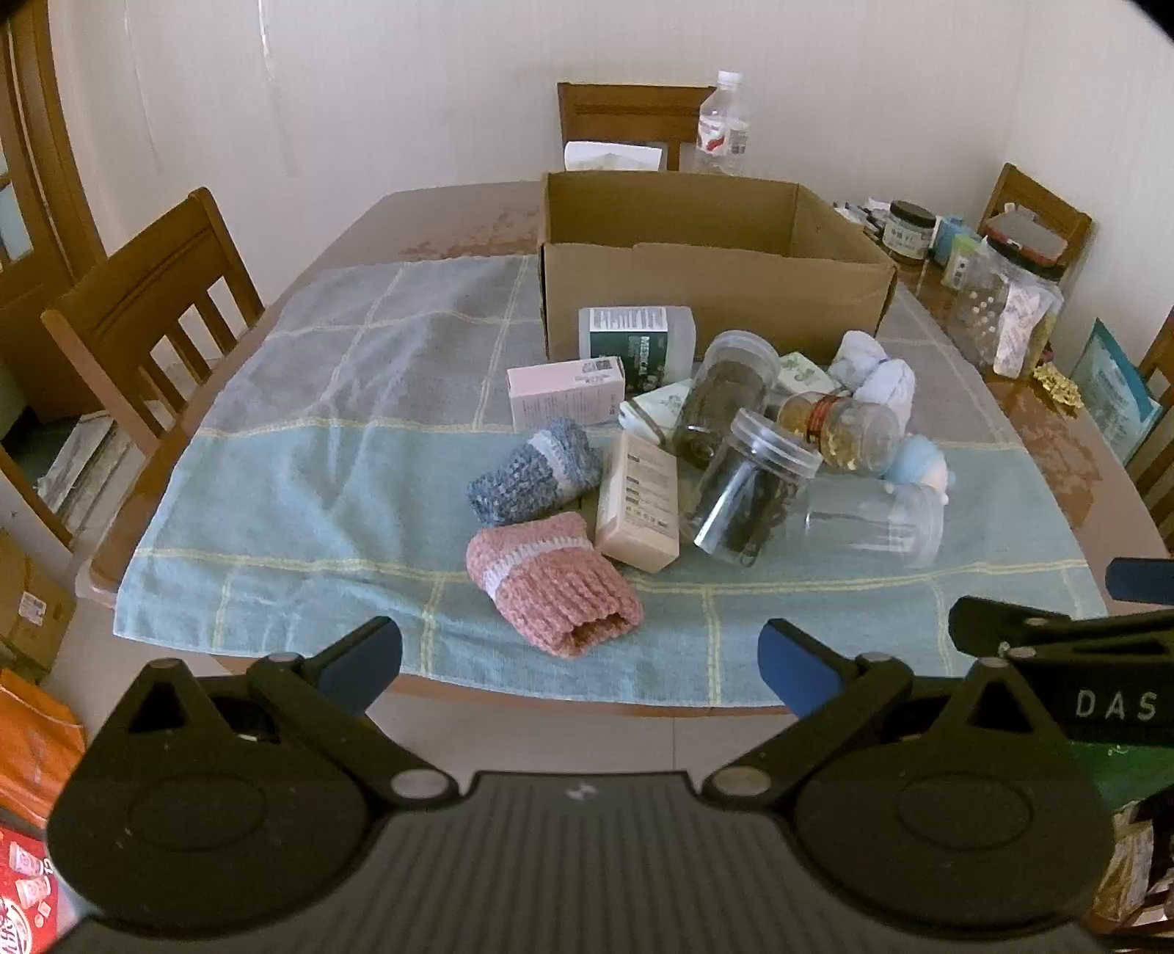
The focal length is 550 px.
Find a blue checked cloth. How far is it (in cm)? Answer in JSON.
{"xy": [312, 511], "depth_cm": 33.2}
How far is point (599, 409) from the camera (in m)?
0.377
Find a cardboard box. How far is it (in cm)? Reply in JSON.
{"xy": [760, 256], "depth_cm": 35.6}
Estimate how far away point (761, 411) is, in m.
0.332
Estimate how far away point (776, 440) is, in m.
0.260
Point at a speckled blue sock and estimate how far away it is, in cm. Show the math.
Location: (556, 465)
Edge pixels: (475, 511), (589, 445)
Span in pixels = √((589 − 475)² + (511 − 445)²) = 132 px
True span ≈ 7.4 cm
Depth = focal length × true span ÷ span in pixels = 550 × 7.4 ÷ 132 = 30.8 cm
